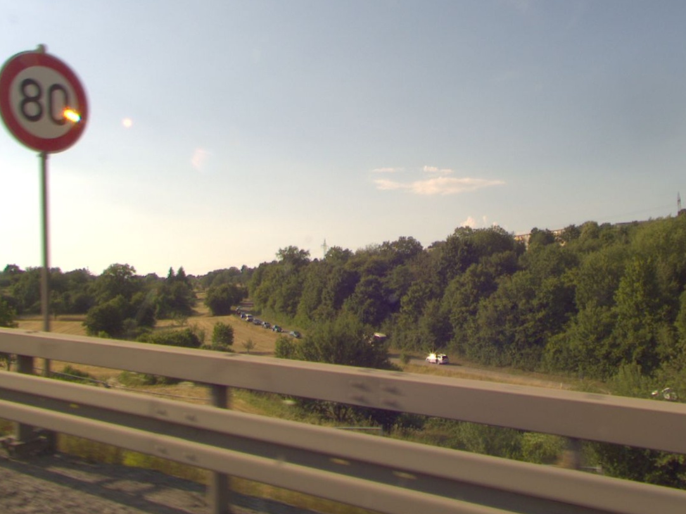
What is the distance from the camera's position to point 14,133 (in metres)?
4.65

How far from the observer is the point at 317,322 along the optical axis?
2216 inches

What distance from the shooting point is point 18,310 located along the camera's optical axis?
7568 centimetres

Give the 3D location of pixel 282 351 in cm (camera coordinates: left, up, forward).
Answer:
(598, -904, 6249)

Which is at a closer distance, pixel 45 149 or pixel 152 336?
pixel 45 149

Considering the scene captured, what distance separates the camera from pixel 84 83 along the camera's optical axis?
5.06 m

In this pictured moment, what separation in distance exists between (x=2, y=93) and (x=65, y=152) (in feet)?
2.32

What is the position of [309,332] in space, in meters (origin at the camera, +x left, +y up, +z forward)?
(2.90, -6.38, 54.88)

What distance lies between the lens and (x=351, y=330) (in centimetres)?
5769

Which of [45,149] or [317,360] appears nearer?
[45,149]

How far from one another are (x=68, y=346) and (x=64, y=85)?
202 centimetres

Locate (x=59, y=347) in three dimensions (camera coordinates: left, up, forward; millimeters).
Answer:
(1946, -599, 4390)

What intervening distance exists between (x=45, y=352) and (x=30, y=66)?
202cm

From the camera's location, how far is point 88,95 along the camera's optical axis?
512 centimetres

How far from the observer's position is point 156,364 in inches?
3107

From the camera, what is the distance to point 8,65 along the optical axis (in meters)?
4.58

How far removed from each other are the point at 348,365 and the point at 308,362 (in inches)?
170

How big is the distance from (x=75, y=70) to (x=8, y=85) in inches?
21.7

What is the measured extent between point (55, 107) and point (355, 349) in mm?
48413

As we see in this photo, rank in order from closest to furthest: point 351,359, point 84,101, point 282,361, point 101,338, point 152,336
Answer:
point 101,338 < point 84,101 < point 351,359 < point 282,361 < point 152,336

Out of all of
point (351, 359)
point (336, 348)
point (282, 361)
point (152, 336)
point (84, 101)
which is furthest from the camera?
point (152, 336)

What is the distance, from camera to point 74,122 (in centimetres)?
502
